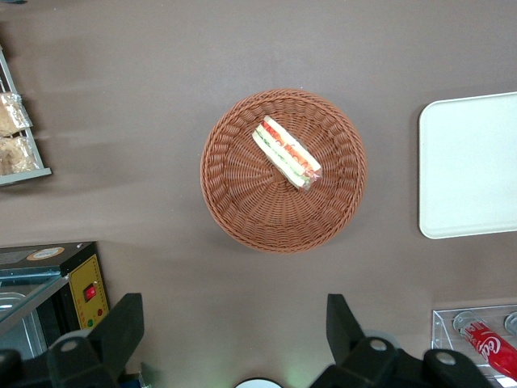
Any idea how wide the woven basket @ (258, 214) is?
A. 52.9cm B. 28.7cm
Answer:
B.
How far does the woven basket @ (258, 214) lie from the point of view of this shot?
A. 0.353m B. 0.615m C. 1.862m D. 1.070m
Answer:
B.
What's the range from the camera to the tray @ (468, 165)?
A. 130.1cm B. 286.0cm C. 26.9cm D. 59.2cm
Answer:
D.
